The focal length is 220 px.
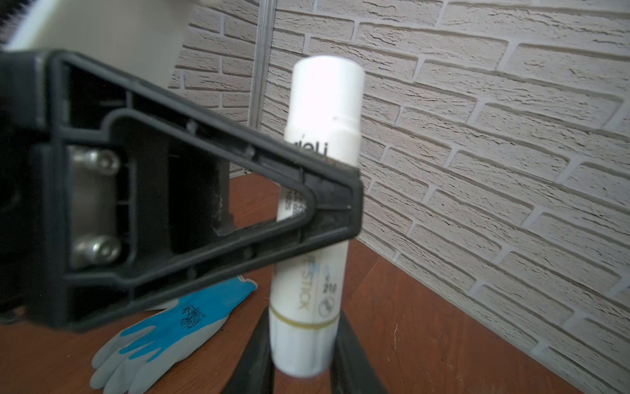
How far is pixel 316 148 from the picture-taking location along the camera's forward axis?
62 mm

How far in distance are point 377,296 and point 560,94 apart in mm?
466

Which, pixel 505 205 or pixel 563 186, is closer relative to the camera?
pixel 563 186

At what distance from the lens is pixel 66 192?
0.172 feet

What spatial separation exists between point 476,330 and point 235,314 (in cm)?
49.7

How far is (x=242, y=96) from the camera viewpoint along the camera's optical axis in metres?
0.747

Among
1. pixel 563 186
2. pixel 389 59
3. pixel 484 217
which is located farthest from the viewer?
pixel 389 59

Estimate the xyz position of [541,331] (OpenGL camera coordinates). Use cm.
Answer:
(49.4, -26.7, -45.5)

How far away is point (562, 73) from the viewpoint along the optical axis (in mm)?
363

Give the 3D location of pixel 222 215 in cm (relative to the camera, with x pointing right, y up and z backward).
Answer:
(-3.7, -1.0, -10.2)

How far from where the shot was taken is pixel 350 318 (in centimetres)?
42.3

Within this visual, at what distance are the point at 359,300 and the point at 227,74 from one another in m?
0.679

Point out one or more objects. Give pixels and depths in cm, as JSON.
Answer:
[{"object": "glue stick", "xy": [324, 136], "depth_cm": 6.2}]

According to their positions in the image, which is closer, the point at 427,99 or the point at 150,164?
the point at 150,164

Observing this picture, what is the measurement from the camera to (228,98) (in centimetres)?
70.8

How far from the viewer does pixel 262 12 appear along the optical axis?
0.664m

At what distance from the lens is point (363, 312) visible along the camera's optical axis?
0.441 metres

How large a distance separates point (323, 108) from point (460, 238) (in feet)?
1.930
